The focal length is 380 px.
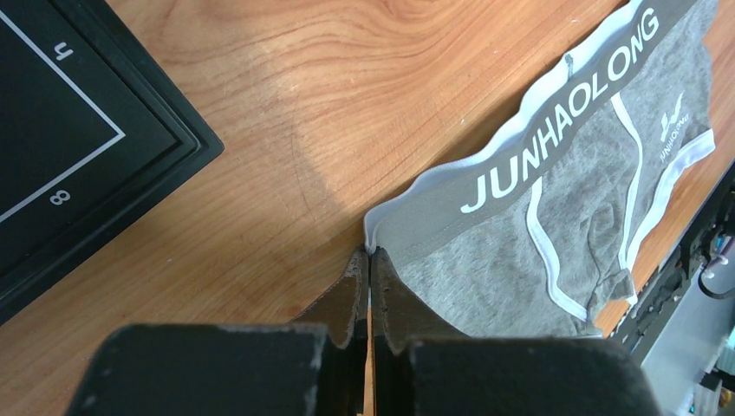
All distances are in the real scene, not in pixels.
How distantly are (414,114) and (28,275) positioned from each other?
0.127 metres

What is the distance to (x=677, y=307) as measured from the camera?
0.468 m

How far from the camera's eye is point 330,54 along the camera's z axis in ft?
0.411

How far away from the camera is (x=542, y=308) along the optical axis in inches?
9.58

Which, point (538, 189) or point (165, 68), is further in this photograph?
point (538, 189)

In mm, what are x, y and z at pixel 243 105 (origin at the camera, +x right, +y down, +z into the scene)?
(-40, -32, 114)

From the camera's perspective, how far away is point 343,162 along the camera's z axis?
0.139 metres

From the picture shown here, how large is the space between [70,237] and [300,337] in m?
0.075

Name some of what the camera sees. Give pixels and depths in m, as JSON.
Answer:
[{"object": "underwear", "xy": [555, 208], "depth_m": 0.226}]

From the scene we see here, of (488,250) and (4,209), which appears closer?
(4,209)

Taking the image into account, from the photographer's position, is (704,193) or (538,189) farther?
(704,193)

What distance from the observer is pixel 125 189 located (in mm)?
84

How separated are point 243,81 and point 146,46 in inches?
1.02

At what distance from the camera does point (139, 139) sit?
0.083 m

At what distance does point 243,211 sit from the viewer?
122 millimetres

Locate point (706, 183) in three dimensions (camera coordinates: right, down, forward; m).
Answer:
(0.369, -0.031, 0.411)

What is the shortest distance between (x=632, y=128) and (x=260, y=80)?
0.849 feet

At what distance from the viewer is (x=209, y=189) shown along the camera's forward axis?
0.114m
